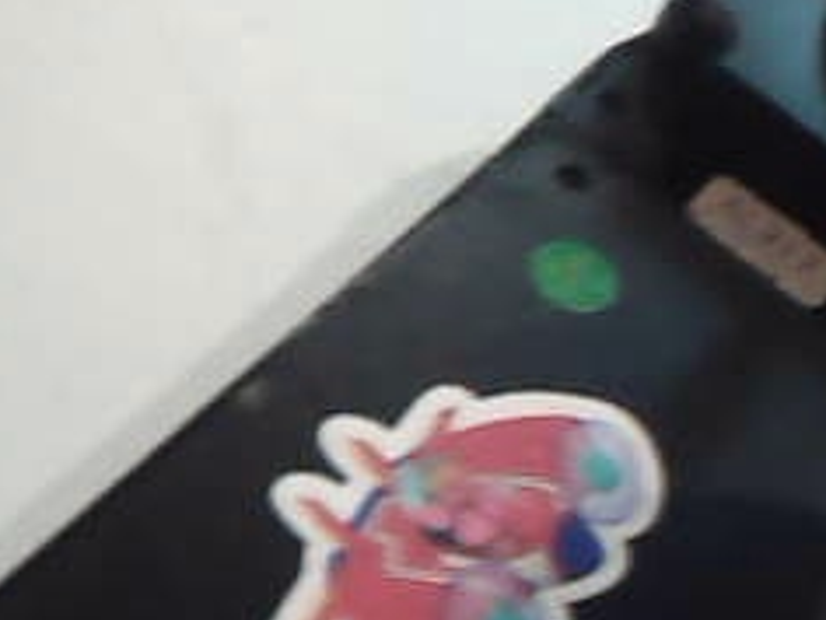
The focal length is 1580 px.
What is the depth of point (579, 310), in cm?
17.8
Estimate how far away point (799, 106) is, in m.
0.189
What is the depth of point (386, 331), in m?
0.169
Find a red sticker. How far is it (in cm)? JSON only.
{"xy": [474, 516], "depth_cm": 16.0}
